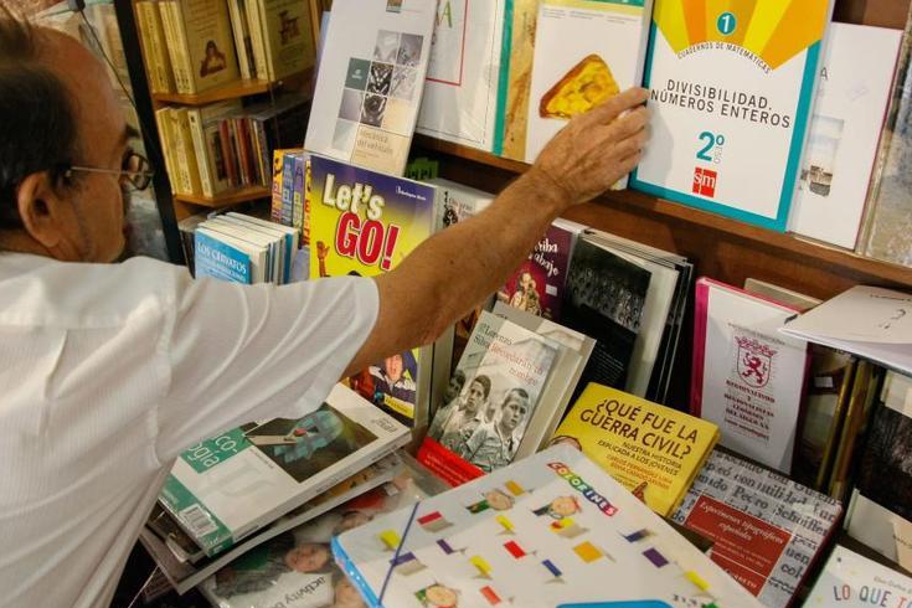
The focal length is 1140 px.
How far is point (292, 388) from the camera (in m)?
0.977
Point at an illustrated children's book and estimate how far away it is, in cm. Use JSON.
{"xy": [370, 250], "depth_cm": 134.1}
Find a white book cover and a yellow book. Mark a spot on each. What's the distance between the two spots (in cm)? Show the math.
White book cover: pixel (274, 467), depth ≈ 119.8 cm
Yellow book: pixel (639, 443), depth ≈ 111.9 cm
Gap in the image plane ≈ 36.5 cm
Depth gap = 119.8 - 111.9 = 7.9 cm
Distance = √(gap in the image plane² + depth gap²) = √(36.5² + 7.9²) = 37.3 cm
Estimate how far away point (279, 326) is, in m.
0.957
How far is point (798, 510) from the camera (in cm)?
104.6
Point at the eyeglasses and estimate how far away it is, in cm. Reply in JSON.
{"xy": [125, 173], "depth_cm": 102.8}
